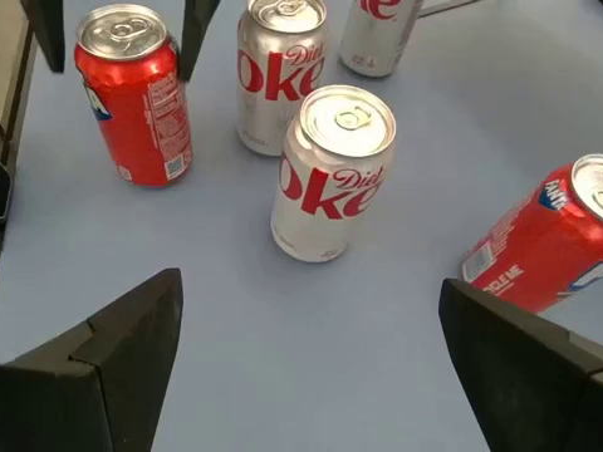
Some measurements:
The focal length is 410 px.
Prompt: From where this photo was taken, how far away is pixel <94, 360>?
A: 10.9 cm
B: 3.1 cm
C: 5.9 cm
D: 1.7 cm
Response: C: 5.9 cm

Prompt: Assess if pixel <518, 283> is at a larger distance from the camera than pixel <575, 181>.
A: Yes
B: No
Response: A: Yes

Prompt: As seen in the photo, which lies farther from the camera: pixel <367, 142> or pixel <5, 204>?
A: pixel <5, 204>
B: pixel <367, 142>
Response: A: pixel <5, 204>

Prompt: Is pixel <579, 121> in excess of 30 cm from the lens?
A: No
B: Yes
Response: B: Yes

Prompt: At what distance from the camera does pixel <234, 236> appear?
A: 31.4 cm
B: 10.0 cm
C: 55.7 cm
D: 17.7 cm
Response: A: 31.4 cm

Prompt: Distance, pixel <579, 121> to pixel <367, 142>?
A: 35.6 cm
B: 76.7 cm
Response: A: 35.6 cm

